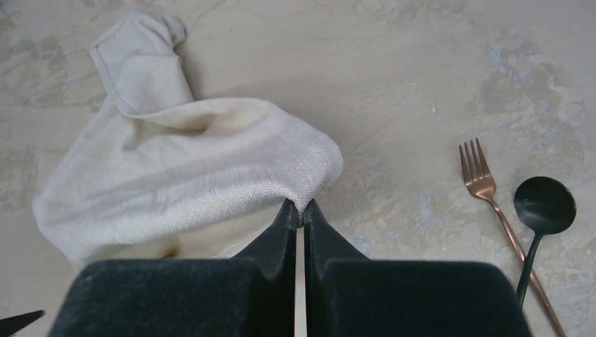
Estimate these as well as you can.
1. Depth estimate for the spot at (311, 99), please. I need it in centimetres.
34.3 centimetres.
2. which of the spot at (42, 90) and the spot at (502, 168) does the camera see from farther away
The spot at (42, 90).
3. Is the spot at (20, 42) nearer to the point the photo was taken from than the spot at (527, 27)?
No.
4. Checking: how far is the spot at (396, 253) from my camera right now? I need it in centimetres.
31.0 centimetres.
